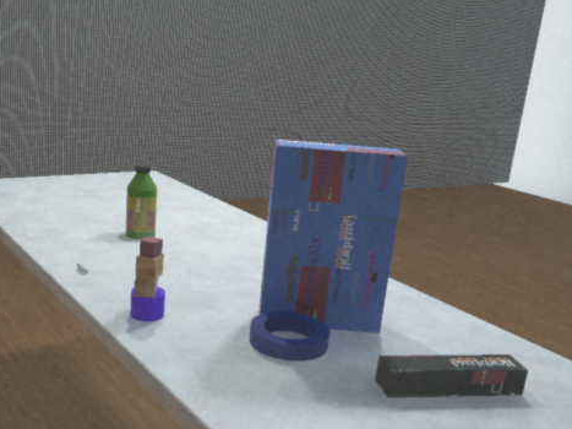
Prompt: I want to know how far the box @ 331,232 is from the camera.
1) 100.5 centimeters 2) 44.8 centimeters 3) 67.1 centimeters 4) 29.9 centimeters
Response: 1)

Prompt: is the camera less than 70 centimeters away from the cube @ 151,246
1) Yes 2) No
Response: 2)

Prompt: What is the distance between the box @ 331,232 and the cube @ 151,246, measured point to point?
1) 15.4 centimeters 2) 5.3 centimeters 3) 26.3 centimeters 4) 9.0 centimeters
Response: 3)

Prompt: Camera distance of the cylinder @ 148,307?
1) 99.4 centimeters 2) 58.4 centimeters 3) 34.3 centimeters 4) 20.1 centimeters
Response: 1)

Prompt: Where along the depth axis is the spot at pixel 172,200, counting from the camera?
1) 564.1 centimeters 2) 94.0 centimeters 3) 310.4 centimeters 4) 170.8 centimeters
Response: 4)

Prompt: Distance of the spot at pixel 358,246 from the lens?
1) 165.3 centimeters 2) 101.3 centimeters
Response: 2)

